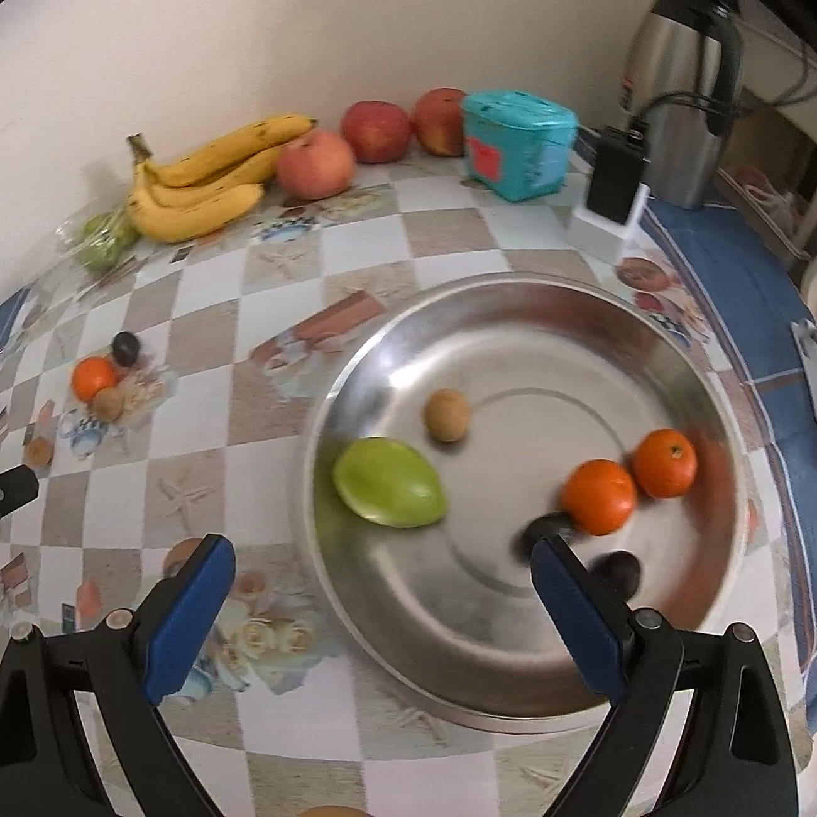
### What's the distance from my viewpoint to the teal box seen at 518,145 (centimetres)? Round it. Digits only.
22

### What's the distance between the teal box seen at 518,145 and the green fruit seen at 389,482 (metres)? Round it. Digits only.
0.27

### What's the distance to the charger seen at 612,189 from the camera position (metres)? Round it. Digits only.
0.20

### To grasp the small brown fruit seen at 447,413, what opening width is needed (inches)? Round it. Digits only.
1

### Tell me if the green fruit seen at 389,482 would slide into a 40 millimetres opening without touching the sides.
no

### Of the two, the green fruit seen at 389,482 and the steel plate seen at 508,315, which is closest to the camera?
green fruit

